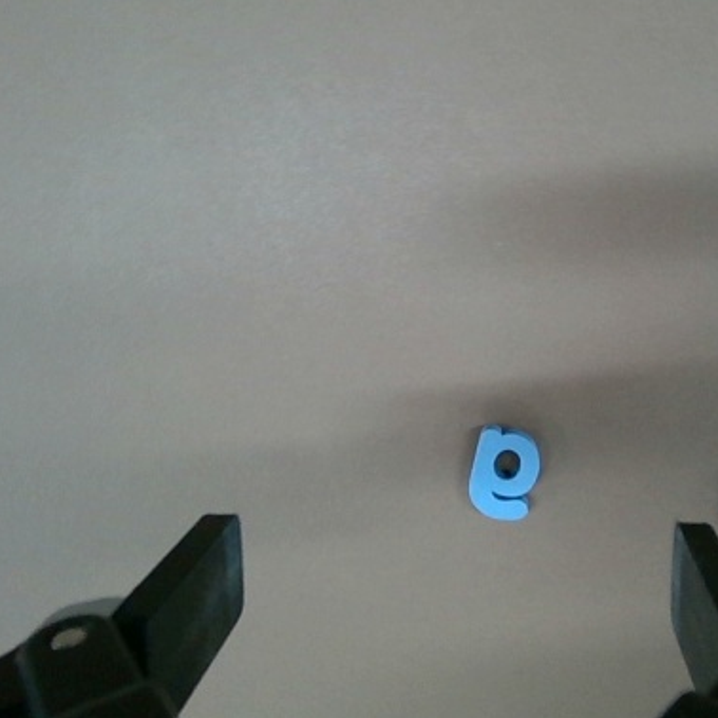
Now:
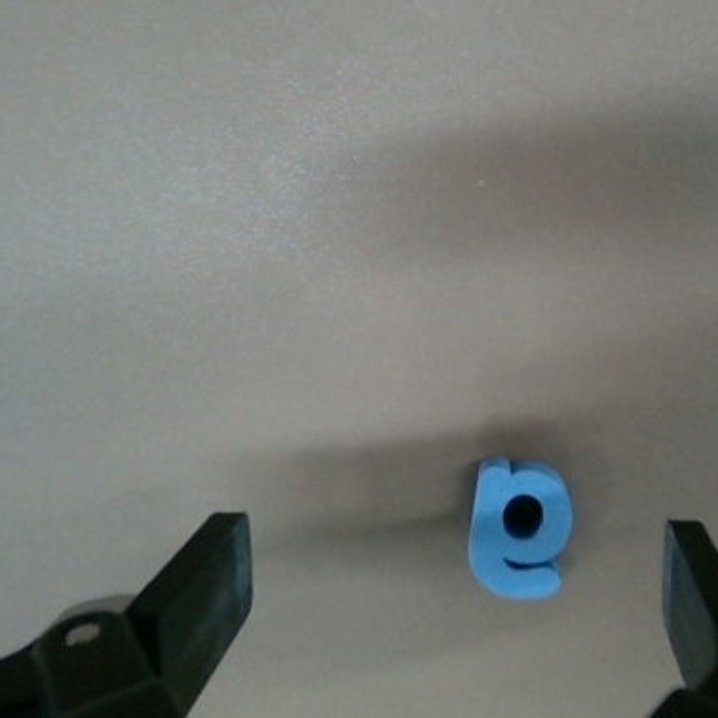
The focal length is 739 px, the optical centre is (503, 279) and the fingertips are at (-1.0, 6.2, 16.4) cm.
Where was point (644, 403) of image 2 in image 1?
[594, 397]
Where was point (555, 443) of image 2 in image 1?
[532, 419]
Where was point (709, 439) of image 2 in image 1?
[636, 426]
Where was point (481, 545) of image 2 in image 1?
[478, 481]
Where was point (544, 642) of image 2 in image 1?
[514, 553]
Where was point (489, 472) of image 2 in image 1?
[487, 432]
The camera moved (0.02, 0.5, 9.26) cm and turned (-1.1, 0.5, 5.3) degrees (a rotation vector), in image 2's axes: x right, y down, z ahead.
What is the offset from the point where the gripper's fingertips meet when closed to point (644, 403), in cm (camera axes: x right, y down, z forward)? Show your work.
Same point in image 1: (594, 397)
Lens distortion: small
With the camera's turn undone = (594, 397) rotated by (1.1, -0.5, -5.3) degrees = (597, 374)
Parallax in x = 597 − 644 = -47 px
Pixels from centre = 597 − 503 = 94 px
Depth = (focal length × move right − pixels from centre × move ahead) / parallax = (739 × 0.02 − 94 × 9.26) / (-47) = (14.78 − 870.44) / (-47) = -855.66 / (-47) = 18.2 cm
Right of the camera = (x − centre x) × depth / focal length = (644 − 503) × 18.2 / 739 = 3.5 cm
Down from the camera = (y − centre y) × depth / focal length = (403 − 279) × 18.2 / 739 = 3.1 cm
From the fingertips = (right, down, depth) − fingertips = (3.5, 3.1, 18.2) − (-1.0, 6.2, 16.4) = (4.5, -3.1, 1.8) cm
Between the fingers? no
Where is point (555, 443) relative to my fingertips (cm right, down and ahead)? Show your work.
Same point in image 1: (532, 419)
Lens distortion: small
With the camera's turn undone = (532, 419) rotated by (1.1, -0.5, -5.3) degrees = (538, 401)
Parallax in y = 401 − 443 = -42 px
Pixels from centre = 401 − 279 = 122 px
Depth = (focal length × move down − pixels from centre × move ahead) / parallax = (739 × 0.5 − 122 × 9.26) / (-42) = (369.5 − 1129.72) / (-42) = -760.22 / (-42) = 18.1 cm
Right of the camera = (x − centre x) × depth / focal length = (555 − 503) × 18.1 / 739 = 1.3 cm
Down from the camera = (y − centre y) × depth / focal length = (443 − 279) × 18.1 / 739 = 4.0 cm
From the fingertips = (right, down, depth) − fingertips = (1.3, 4.0, 18.1) − (-1.0, 6.2, 16.4) = (2.3, -2.2, 1.7) cm
Between the fingers? no
